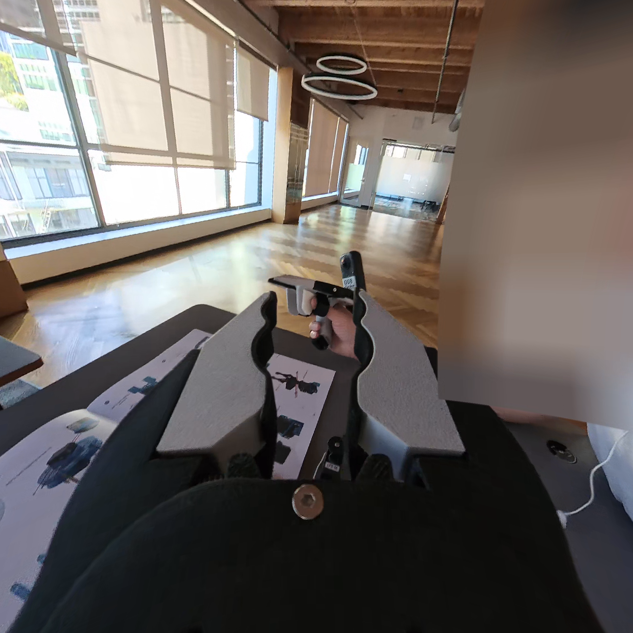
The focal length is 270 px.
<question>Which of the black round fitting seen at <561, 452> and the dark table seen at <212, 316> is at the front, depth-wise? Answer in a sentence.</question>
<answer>In the comparison between the black round fitting seen at <561, 452> and the dark table seen at <212, 316>, the closer to the camera is the black round fitting.</answer>
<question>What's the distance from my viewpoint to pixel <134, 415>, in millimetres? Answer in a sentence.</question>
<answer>The distance from the camera to pixel <134, 415> is 71 mm.</answer>
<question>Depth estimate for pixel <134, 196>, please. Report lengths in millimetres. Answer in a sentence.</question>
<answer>The distance between the lens and pixel <134, 196> is 3440 mm.</answer>
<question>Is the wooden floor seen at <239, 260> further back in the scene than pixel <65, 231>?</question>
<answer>Yep</answer>
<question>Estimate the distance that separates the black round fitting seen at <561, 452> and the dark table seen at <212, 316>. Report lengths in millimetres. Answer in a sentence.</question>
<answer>The Euclidean distance from the black round fitting seen at <561, 452> to the dark table seen at <212, 316> measures 630 mm.</answer>
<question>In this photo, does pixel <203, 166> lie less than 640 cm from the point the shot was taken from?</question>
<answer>Yep</answer>
